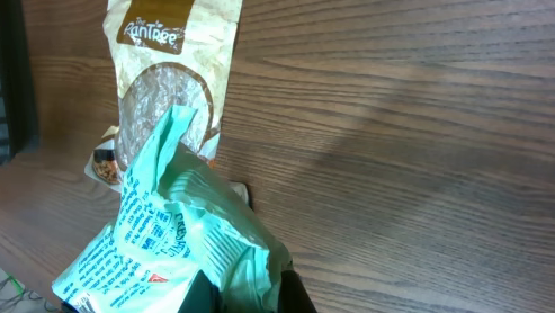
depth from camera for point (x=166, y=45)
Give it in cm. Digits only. 32.2
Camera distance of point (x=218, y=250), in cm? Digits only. 8.3
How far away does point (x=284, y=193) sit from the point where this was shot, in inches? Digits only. 12.7
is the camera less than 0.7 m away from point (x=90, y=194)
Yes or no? Yes.
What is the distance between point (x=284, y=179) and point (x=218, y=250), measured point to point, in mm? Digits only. 239
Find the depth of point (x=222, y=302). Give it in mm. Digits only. 73
